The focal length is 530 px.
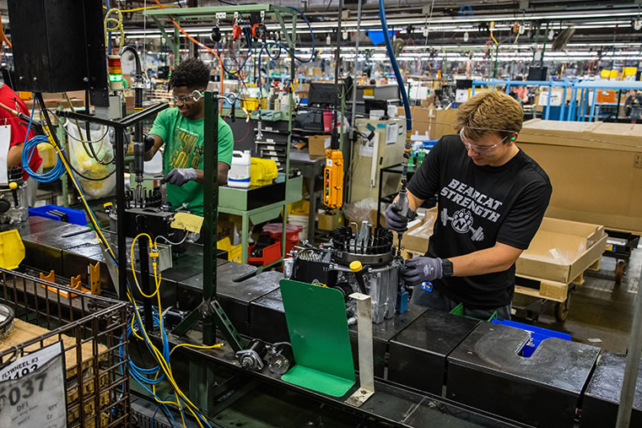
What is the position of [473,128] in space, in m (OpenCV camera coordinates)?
(0.48, -0.27, 1.69)

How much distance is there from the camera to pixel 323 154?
5.34 m

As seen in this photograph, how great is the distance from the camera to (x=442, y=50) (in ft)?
34.0

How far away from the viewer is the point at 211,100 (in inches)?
51.4

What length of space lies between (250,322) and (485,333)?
658 millimetres

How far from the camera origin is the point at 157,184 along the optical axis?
3566 millimetres

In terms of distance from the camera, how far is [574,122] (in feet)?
13.3

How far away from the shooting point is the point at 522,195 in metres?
1.73

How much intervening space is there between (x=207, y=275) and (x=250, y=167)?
231 cm

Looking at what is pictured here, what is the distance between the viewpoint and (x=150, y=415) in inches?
61.8

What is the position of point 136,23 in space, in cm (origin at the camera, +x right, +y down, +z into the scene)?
(-291, -300, 814)

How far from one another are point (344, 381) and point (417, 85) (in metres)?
7.23

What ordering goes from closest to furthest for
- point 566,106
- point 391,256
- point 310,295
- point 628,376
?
1. point 628,376
2. point 310,295
3. point 391,256
4. point 566,106

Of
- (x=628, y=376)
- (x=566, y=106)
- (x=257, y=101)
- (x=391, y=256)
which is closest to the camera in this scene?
(x=628, y=376)

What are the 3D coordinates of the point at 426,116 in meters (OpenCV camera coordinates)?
(1.40, -1.30, 7.11)

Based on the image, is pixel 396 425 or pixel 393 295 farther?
pixel 393 295

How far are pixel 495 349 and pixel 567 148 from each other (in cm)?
251

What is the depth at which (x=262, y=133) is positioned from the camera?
5.14m

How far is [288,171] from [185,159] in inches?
72.9

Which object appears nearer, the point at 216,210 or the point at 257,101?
the point at 216,210

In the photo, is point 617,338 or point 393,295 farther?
point 617,338

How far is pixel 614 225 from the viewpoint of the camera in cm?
350

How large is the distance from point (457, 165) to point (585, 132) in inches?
79.9
